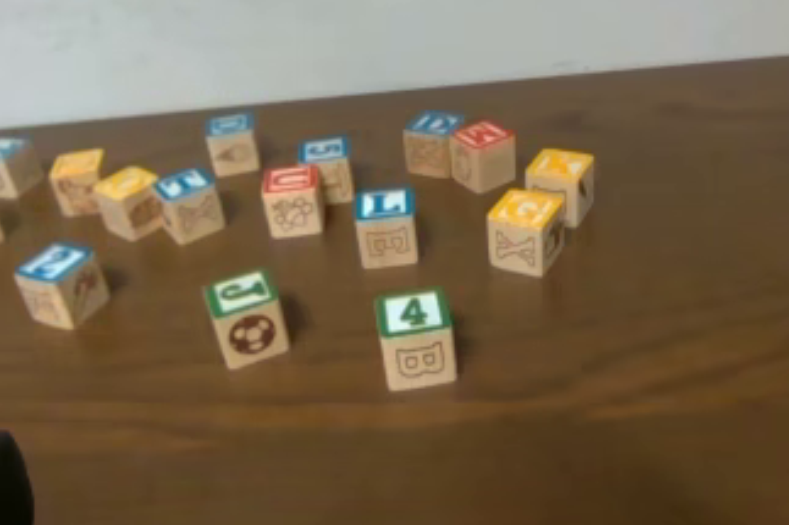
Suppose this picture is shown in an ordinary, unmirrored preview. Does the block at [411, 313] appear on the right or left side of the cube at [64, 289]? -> right
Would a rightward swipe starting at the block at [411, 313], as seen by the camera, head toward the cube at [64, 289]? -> no
